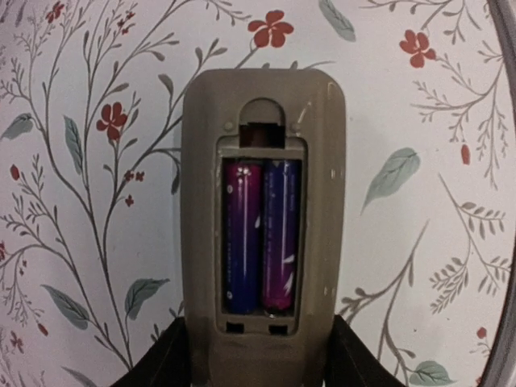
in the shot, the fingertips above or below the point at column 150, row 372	Above.
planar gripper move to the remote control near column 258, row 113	Right 0.0 cm, up 7.5 cm.
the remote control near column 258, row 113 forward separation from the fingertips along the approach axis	1.0 cm.
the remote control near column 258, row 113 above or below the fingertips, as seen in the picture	Above.
